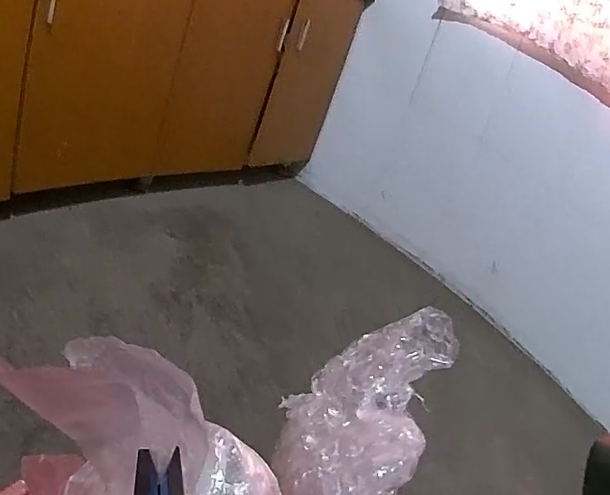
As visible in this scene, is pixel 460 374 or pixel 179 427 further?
pixel 460 374

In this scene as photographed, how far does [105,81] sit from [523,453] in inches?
52.55

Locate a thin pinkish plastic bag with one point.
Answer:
(116, 406)

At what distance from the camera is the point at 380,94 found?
1739mm

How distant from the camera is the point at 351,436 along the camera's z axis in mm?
165

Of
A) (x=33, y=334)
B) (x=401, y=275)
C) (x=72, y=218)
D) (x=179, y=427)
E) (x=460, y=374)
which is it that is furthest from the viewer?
(x=401, y=275)

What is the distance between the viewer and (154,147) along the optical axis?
52.61 inches

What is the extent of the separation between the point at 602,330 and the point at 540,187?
0.47m

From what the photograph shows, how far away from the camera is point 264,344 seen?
1.06 metres

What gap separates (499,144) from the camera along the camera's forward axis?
152.7 cm

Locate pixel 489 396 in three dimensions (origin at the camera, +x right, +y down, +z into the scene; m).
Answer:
(0.506, 0.363, 1.264)

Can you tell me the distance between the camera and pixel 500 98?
4.907 feet

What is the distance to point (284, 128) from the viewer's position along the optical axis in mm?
1724

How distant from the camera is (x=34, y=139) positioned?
1.03 m

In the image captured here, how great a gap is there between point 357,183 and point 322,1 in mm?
657

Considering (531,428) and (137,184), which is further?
(137,184)

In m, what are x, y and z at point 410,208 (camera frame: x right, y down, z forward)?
(0.366, -0.141, 1.749)

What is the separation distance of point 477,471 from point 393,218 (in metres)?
0.97
